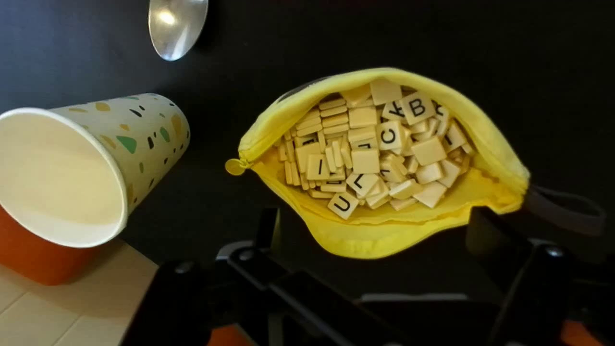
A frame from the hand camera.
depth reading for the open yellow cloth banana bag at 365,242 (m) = 0.251
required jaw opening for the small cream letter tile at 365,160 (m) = 0.018
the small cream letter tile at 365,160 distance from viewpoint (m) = 0.248
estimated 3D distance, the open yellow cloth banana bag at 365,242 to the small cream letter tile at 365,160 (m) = 0.059
